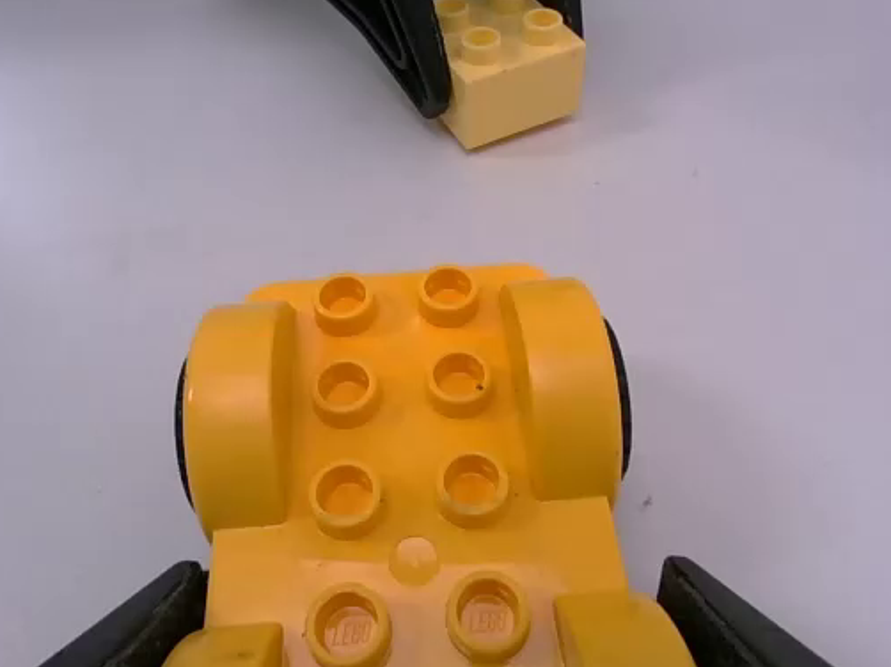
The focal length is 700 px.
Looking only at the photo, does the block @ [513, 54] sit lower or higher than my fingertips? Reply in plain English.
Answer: In the photo, the block @ [513, 54] appears higher than the fingertips.
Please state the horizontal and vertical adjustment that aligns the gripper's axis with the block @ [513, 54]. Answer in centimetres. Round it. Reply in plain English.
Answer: The alignment correction needed for the block @ [513, 54] in the gripper frame is 2 cm to the right and 6 cm up.
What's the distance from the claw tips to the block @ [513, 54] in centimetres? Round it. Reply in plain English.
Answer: From the fingertips, the distance to the block @ [513, 54] comes to 12 cm.
